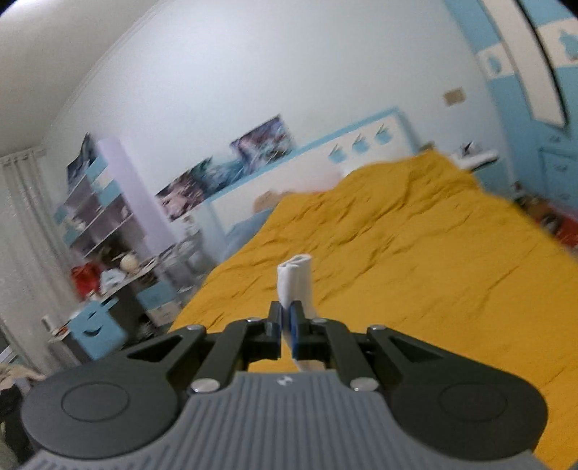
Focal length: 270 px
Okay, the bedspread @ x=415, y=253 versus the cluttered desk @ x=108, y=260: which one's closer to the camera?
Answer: the bedspread
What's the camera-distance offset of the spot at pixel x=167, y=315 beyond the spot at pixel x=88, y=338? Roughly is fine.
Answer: about 50cm
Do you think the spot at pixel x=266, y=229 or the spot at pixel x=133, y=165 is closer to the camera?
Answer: the spot at pixel x=266, y=229
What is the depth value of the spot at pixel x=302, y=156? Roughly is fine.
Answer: about 179cm
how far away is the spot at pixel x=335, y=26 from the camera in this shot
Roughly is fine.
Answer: about 139cm
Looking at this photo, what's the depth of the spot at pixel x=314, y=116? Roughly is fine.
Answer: about 170cm
